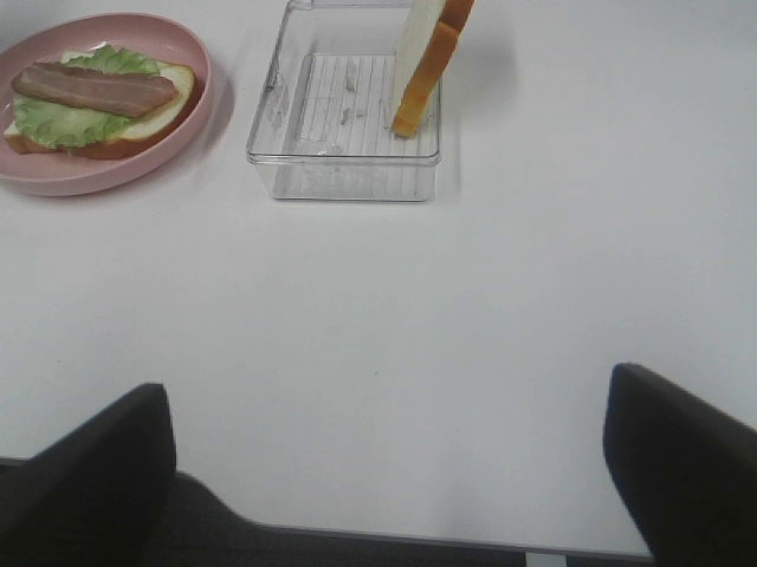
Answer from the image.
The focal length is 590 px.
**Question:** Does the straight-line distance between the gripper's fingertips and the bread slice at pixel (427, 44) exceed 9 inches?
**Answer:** Yes.

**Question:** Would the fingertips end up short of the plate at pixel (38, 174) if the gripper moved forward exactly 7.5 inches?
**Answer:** Yes.

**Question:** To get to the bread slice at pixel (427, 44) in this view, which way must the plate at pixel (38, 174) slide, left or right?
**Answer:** Right.

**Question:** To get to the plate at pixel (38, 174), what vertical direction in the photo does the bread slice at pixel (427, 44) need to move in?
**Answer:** Down.

